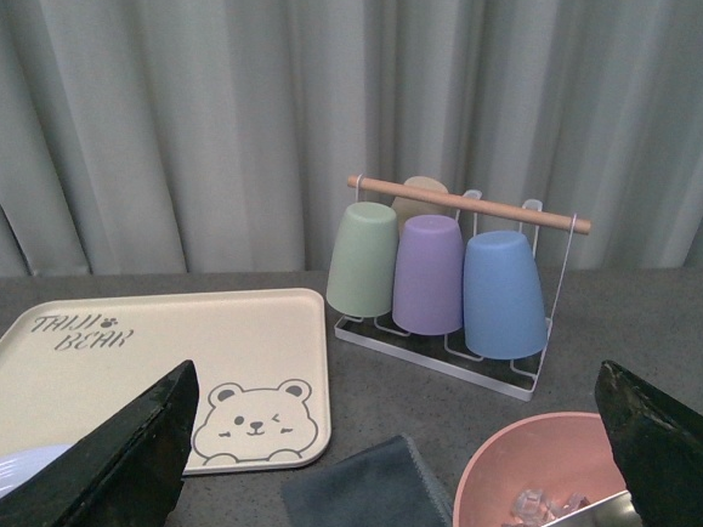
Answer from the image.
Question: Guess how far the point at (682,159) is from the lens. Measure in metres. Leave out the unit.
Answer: 0.656

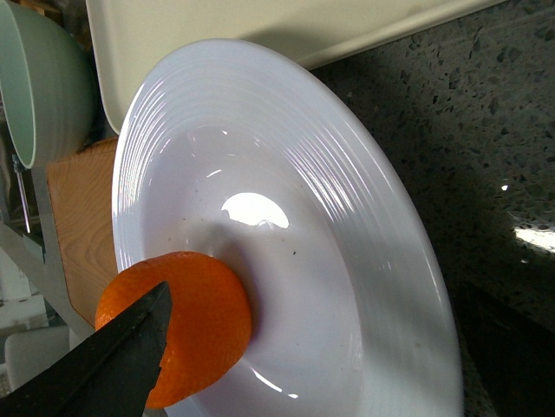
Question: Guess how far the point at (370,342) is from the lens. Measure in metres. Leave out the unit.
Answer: 0.100

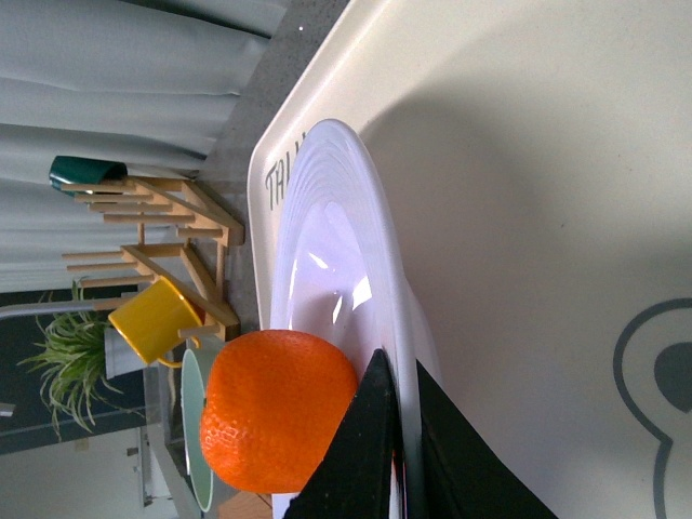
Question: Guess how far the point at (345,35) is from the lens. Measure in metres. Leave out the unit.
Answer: 0.218

